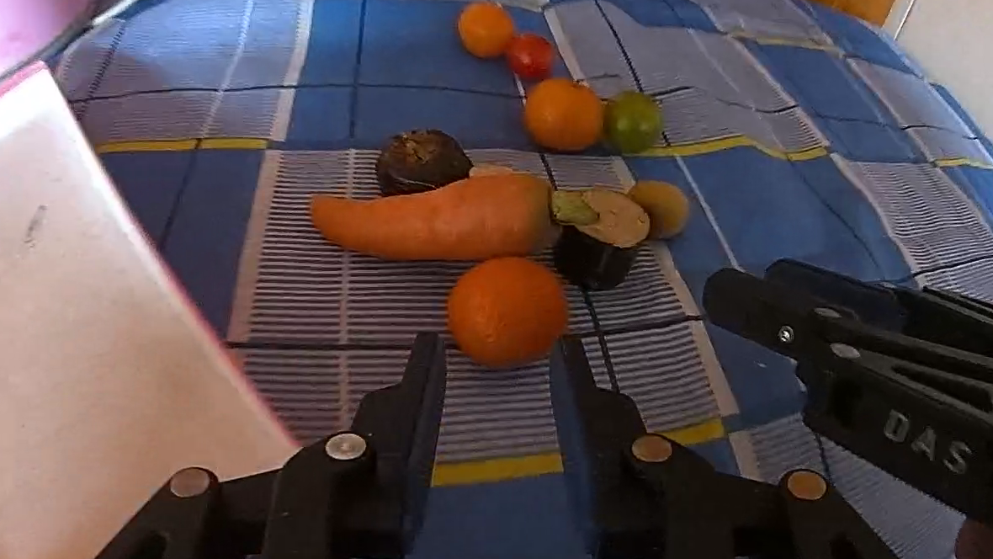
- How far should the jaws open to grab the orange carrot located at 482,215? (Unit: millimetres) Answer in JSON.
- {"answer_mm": 24}
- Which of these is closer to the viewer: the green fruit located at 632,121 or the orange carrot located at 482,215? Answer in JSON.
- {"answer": "orange carrot"}
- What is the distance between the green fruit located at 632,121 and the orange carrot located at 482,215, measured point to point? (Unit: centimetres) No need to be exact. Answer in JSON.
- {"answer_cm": 13}
